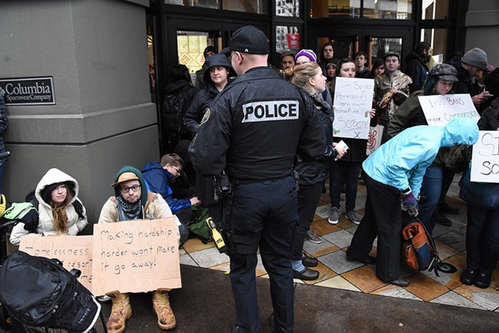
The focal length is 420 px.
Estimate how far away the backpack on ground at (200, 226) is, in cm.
436.3
